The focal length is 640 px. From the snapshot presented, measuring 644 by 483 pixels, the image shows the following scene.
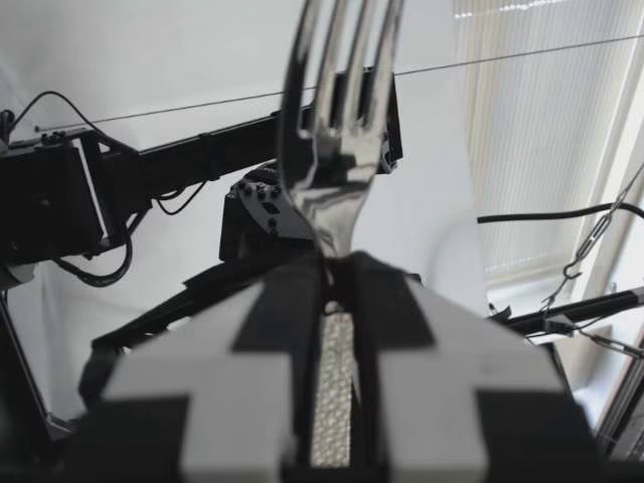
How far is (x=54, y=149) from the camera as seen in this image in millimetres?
472

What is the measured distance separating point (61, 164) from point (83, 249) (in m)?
0.066

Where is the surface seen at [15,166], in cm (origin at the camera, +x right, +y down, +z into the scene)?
(-24.0, -5.3, 47.1)

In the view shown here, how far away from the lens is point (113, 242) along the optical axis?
0.510 m

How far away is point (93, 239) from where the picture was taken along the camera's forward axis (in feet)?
1.621

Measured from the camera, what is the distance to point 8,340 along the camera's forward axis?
63.9 centimetres

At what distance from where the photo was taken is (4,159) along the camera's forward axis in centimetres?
46.8

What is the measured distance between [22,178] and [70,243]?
0.058 metres

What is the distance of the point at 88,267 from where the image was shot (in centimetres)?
79.6

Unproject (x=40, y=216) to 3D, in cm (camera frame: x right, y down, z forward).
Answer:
(-22.6, -1.6, 48.2)

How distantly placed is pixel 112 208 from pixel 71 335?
0.418 metres

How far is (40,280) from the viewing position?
806 millimetres

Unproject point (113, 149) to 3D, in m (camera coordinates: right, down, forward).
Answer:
(-0.185, -0.072, 0.520)

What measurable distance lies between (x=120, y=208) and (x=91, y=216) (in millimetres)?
29

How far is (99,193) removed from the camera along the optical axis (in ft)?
1.634

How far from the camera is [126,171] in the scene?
516mm
